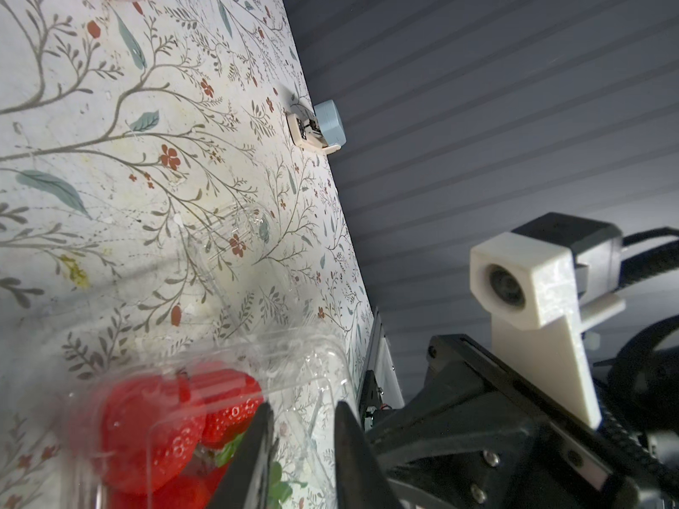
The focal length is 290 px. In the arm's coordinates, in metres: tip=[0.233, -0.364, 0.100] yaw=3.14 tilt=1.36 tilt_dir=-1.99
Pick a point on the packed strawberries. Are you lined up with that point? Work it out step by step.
Packed strawberries: pixel (175, 423)
Spot straight below the gripper: (200, 426)
Offset right in the image ≈ -0.010 m
Offset up in the image ≈ -0.001 m
Image right, in the arm's axes = (cos(yaw), sin(yaw)) = (cos(3.14), sin(3.14)) = (-1.000, 0.002)
Image up, in the arm's axes = (-sin(yaw), cos(yaw)) = (-0.002, -1.000)
Move = offset right · image right + offset up · image up = -0.010 · (-1.000, 0.002) + (-0.001) · (-0.002, -1.000) = (0.010, 0.001) m
Goal = tip + move = (0.233, -0.364) + (0.010, 0.001) = (0.243, -0.363) m
Distance to move = √(0.010² + 0.001²) = 0.010 m
Lined up (within 0.02 m)? 0.010 < 0.02, so yes
